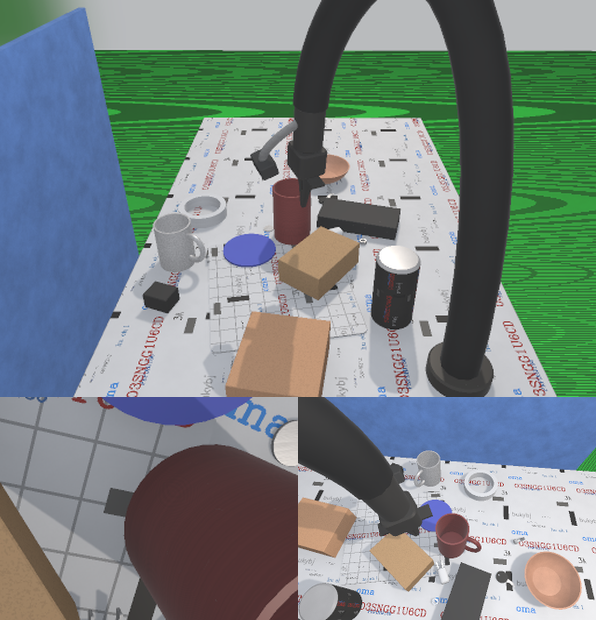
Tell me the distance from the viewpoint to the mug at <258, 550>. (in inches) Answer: 5.5 in.
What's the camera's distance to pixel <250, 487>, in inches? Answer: 6.7 in.
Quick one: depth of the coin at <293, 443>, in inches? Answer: 9.4 in.
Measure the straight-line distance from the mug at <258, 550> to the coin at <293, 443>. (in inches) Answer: 4.4 in.
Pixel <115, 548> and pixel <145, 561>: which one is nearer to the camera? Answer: Pixel <145, 561>.
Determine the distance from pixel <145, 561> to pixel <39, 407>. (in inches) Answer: 2.9 in.
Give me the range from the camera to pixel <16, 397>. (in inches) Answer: 7.7 in.
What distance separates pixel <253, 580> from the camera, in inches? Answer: 5.2 in.
